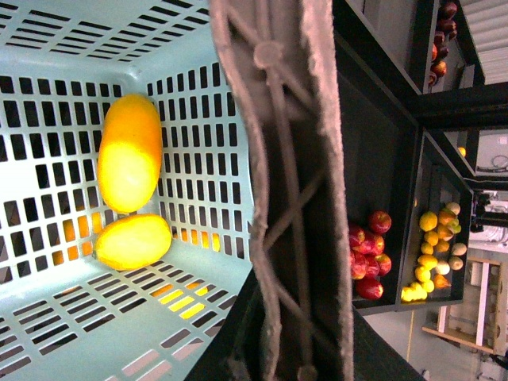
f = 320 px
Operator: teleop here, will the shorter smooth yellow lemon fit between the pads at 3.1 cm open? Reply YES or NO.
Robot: NO
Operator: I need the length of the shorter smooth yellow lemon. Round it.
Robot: 7 cm
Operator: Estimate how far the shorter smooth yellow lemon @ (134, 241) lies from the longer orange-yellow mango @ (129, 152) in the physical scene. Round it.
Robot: 9 cm
